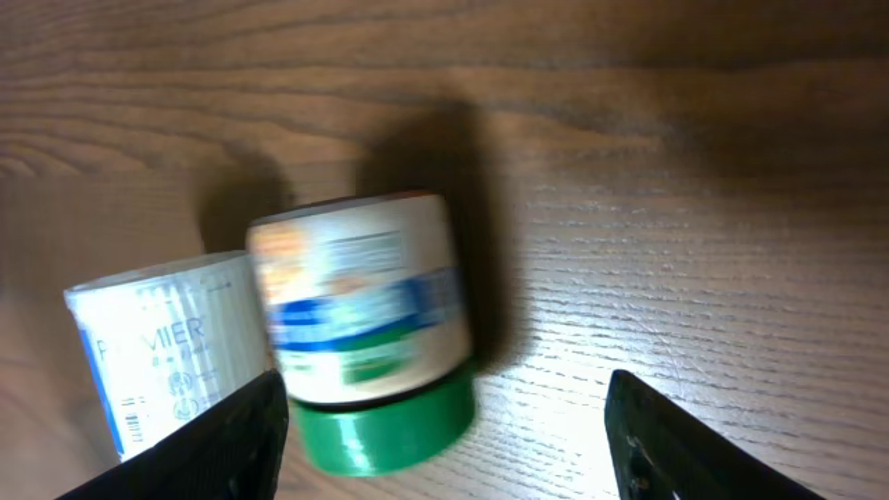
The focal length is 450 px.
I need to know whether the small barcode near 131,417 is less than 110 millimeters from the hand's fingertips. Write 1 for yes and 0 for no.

0

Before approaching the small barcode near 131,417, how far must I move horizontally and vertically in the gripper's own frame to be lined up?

left 127 millimeters and down 68 millimeters

